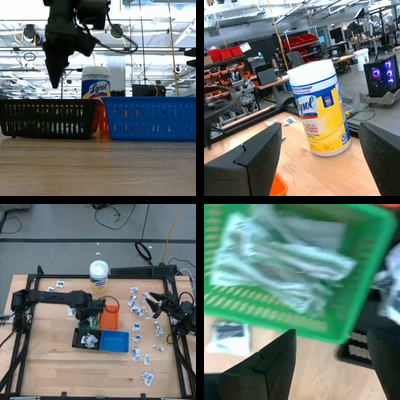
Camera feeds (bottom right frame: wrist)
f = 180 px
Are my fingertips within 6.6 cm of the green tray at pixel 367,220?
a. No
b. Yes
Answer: a
